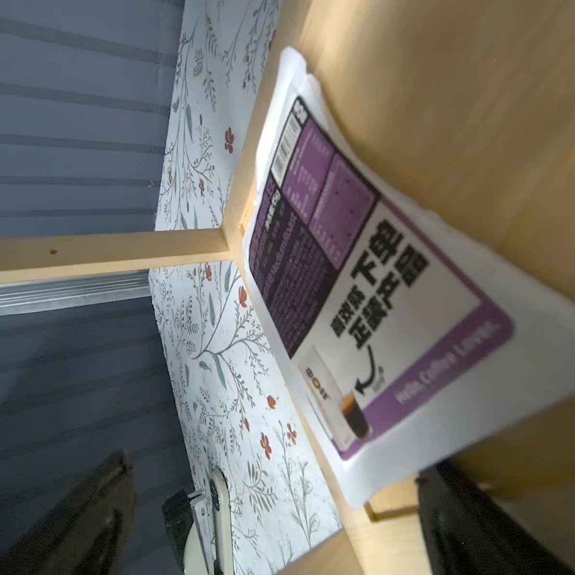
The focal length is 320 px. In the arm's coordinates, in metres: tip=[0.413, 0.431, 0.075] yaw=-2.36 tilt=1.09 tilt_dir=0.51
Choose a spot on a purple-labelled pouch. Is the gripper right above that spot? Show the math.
Purple-labelled pouch: pixel (382, 299)
Spot straight below the gripper: (357, 436)
Error right in the image ≈ 0.006 m
Error up in the image ≈ 0.046 m
Image right, in the arm's axes = (cos(yaw), sin(yaw)) = (cos(-2.36), sin(-2.36)) = (-0.710, -0.704)
Image up, in the arm's axes = (-sin(yaw), cos(yaw)) = (0.704, -0.710)
Move = error right × image right + error up × image up = 0.006 × (-0.710, -0.704) + 0.046 × (0.704, -0.710) = (0.028, -0.037) m
New position = tip + move = (0.413, 0.431) + (0.028, -0.037) = (0.441, 0.394) m
Length of the move = √(0.028² + (-0.037)²) = 0.046 m
Lined up (within 0.02 m)? 0.046 ≥ 0.02, so no
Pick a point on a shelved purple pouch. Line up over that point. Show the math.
Shelved purple pouch: pixel (357, 280)
Spot straight below the gripper: (357, 436)
Error right in the image ≈ -0.004 m
Error up in the image ≈ 0.049 m
Image right, in the arm's axes = (cos(yaw), sin(yaw)) = (cos(-2.36), sin(-2.36)) = (-0.710, -0.704)
Image up, in the arm's axes = (-sin(yaw), cos(yaw)) = (0.704, -0.710)
Move = error right × image right + error up × image up = -0.004 × (-0.710, -0.704) + 0.049 × (0.704, -0.710) = (0.037, -0.032) m
New position = tip + move = (0.413, 0.431) + (0.037, -0.032) = (0.450, 0.399) m
Length of the move = √(0.037² + (-0.032)²) = 0.049 m
Lined up already (within 0.02 m)? 0.049 ≥ 0.02, so no
